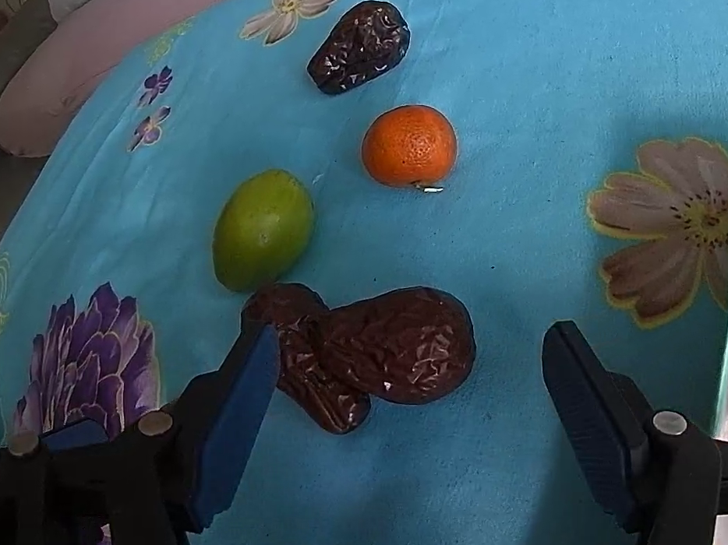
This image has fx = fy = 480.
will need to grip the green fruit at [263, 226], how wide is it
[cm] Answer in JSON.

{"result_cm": 3.6}

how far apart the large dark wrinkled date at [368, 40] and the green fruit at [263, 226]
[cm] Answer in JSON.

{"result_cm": 10.4}

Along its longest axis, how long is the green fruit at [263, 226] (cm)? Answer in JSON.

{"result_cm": 5.3}

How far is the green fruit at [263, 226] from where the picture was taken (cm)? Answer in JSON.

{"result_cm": 17.9}

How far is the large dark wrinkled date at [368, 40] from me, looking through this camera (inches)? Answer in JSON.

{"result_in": 8.7}

